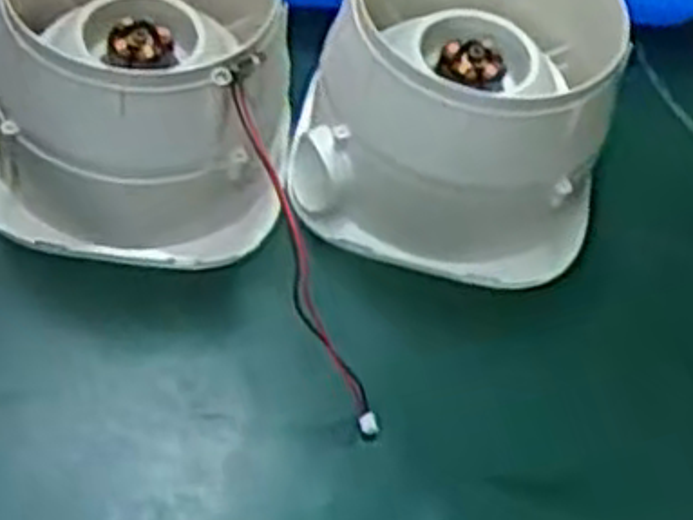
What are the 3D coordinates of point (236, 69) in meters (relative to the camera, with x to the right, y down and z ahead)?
(-0.042, -0.072, 0.449)

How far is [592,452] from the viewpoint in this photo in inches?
19.25

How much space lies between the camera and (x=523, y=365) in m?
0.510

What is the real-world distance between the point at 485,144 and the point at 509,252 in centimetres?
6.4

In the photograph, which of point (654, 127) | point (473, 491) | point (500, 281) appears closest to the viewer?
point (473, 491)

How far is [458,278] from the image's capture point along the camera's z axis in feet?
1.738

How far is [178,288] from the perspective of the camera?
0.507m

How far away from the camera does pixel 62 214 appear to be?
1.658 ft

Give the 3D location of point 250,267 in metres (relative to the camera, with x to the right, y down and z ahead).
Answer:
(-0.041, 0.003, 0.507)

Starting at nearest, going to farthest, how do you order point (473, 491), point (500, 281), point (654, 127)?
1. point (473, 491)
2. point (500, 281)
3. point (654, 127)

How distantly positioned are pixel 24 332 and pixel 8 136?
8.0 cm

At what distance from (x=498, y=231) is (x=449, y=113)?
2.67 inches

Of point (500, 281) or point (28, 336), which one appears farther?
point (500, 281)

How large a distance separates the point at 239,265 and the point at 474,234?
101 mm

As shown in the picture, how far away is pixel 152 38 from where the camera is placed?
1.643 feet

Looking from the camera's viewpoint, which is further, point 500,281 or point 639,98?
point 639,98

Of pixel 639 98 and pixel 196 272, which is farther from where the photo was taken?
pixel 639 98

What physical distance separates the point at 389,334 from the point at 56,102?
6.59 inches

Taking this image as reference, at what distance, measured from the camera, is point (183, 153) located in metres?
0.467

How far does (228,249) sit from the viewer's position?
0.514m

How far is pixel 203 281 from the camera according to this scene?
509 millimetres

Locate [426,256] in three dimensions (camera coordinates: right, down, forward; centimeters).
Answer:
(3.4, -0.2, 52.4)
